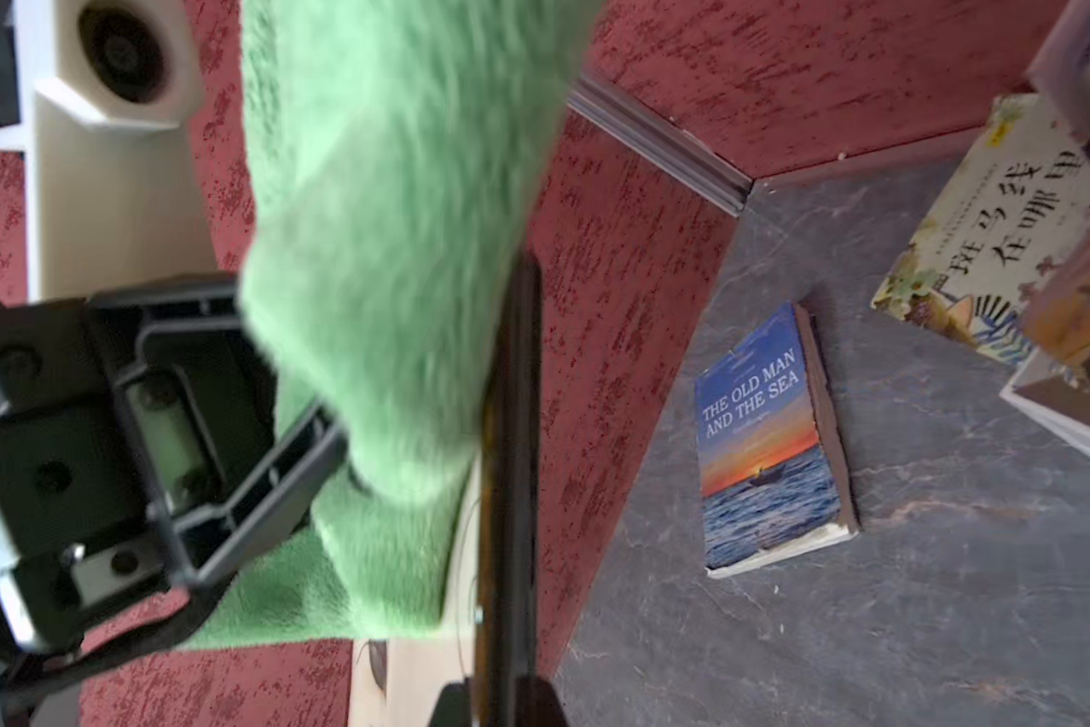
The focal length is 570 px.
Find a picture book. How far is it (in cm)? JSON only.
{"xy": [780, 511], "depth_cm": 49.0}
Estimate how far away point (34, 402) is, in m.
0.12
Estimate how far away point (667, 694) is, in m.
0.55
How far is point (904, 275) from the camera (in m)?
0.47
